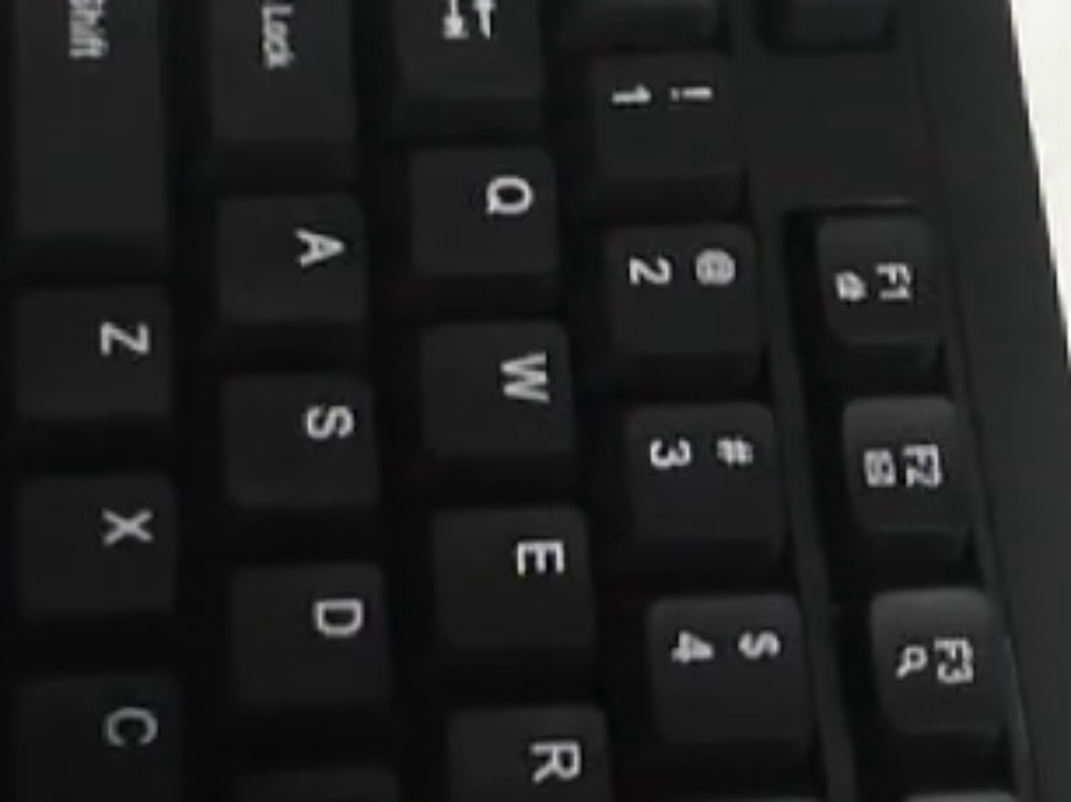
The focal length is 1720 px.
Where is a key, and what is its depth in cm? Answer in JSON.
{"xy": [92, 208], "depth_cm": 16.8}
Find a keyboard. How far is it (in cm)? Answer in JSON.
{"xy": [411, 358], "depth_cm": 16.6}
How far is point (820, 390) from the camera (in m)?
0.167
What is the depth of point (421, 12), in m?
0.175
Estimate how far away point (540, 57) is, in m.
0.175
